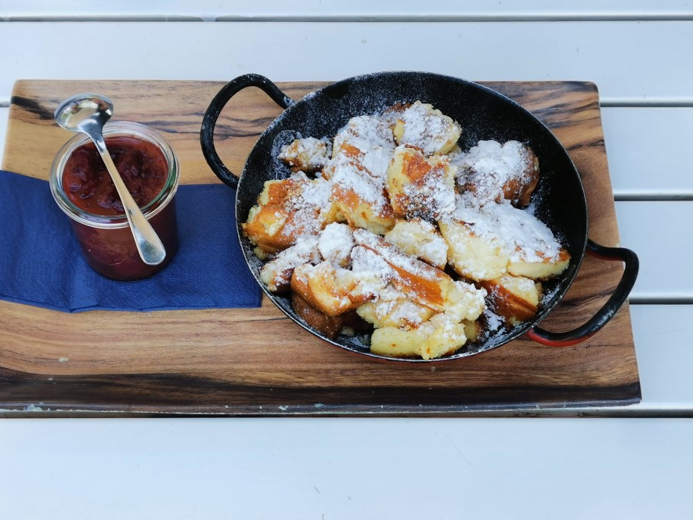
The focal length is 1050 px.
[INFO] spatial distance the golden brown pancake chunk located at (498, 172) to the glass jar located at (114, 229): 244 mm
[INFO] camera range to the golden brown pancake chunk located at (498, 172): 662 mm
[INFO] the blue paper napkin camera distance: 706 mm
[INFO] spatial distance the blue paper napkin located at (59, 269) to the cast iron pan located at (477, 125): 299 mm
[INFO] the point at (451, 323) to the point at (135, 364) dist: 208 mm
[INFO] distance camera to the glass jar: 653 mm
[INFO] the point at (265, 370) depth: 678 mm
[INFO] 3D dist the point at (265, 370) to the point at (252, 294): 53 mm
